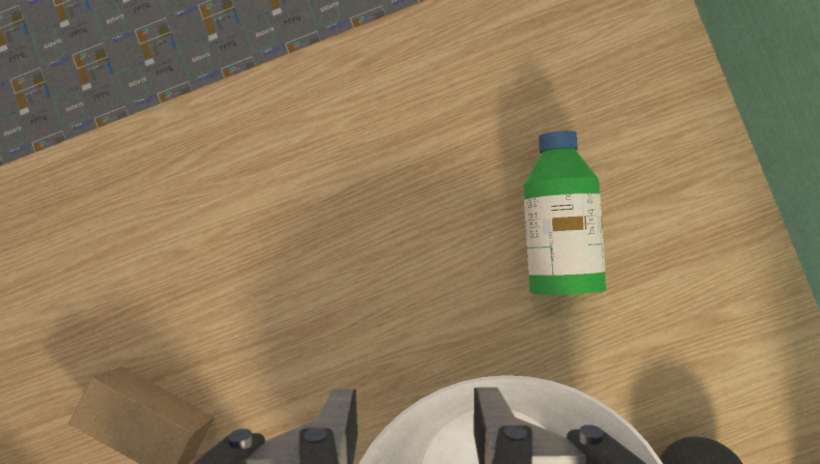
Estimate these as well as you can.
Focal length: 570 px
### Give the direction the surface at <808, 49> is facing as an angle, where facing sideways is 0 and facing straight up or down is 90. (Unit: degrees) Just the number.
0

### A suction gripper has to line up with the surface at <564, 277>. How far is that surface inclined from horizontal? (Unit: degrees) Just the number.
16

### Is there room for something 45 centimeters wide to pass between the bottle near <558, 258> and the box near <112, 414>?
No.

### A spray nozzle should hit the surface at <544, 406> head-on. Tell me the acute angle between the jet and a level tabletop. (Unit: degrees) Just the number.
27

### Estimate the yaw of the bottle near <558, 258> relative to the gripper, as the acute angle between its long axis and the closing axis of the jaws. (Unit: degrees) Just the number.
88

